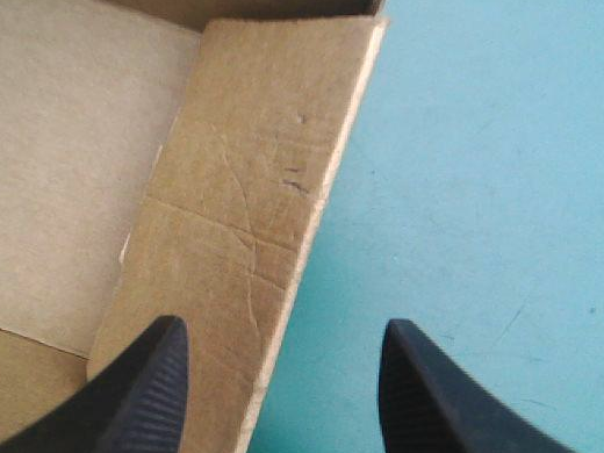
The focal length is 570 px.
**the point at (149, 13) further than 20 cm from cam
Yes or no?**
Yes

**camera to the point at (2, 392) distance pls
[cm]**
Approx. 23.8 cm

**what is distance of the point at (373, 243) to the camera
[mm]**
Approx. 301 mm

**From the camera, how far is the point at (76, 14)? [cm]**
Approx. 28.9 cm

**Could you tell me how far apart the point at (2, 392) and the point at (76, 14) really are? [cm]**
Approx. 18.5 cm

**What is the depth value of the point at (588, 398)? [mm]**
Approx. 305 mm

